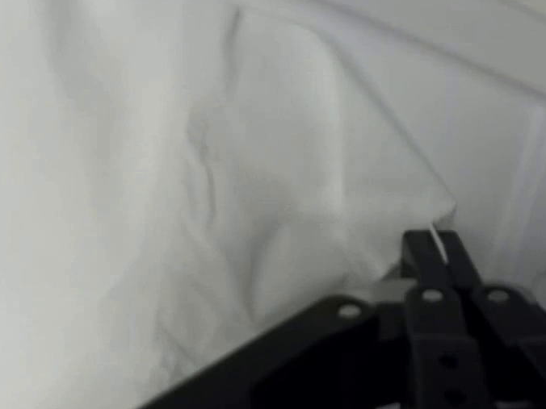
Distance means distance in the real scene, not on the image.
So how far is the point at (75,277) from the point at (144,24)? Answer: around 71 mm
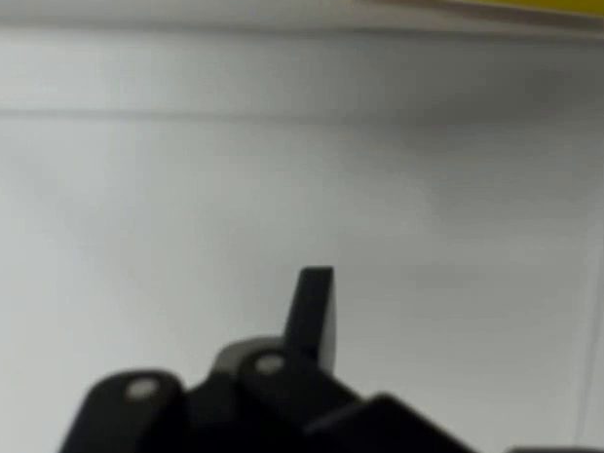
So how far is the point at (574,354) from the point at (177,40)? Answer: around 159 mm
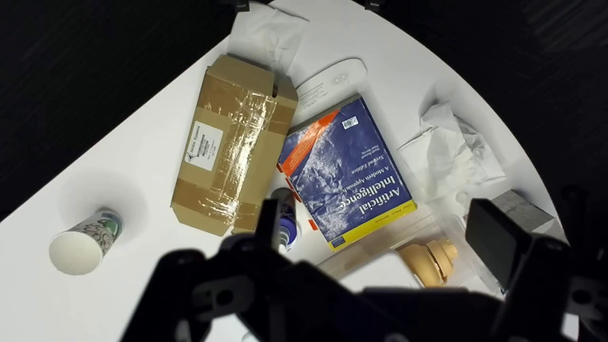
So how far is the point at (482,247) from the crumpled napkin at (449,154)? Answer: around 509 mm
